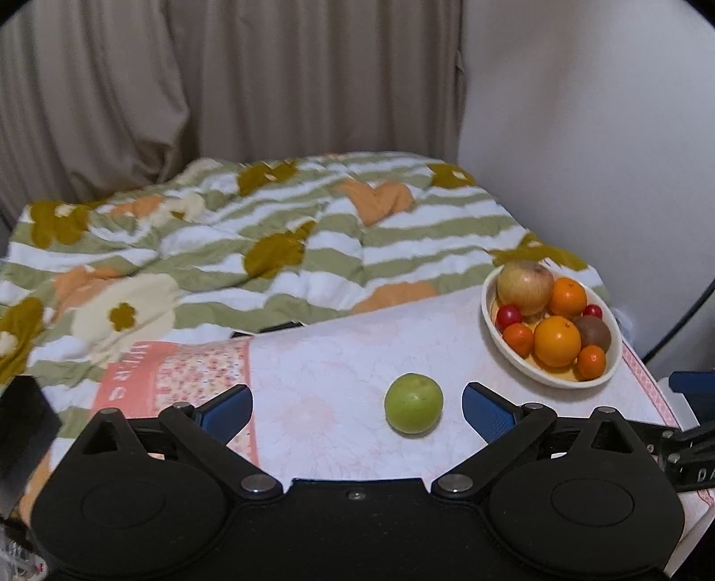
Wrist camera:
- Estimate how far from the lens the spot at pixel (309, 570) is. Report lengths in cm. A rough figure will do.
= 4
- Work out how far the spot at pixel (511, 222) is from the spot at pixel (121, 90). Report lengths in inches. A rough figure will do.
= 54
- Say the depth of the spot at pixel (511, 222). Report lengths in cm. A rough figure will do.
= 87
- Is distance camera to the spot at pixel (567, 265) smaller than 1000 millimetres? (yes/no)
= yes
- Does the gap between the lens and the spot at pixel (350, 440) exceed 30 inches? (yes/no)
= no
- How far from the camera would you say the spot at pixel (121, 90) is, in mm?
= 739
